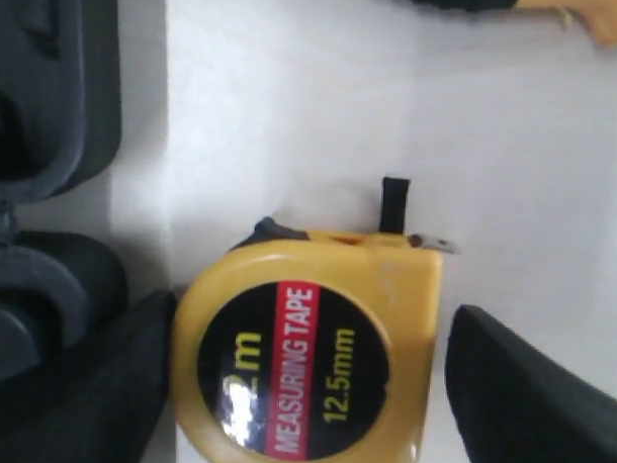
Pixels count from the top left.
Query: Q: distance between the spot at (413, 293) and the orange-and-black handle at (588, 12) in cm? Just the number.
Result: 7.1
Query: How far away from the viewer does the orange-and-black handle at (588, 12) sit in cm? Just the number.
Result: 10.6
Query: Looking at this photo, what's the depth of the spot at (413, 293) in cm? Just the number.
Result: 10.2
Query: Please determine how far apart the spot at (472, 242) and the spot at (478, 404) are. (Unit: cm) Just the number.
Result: 3.9
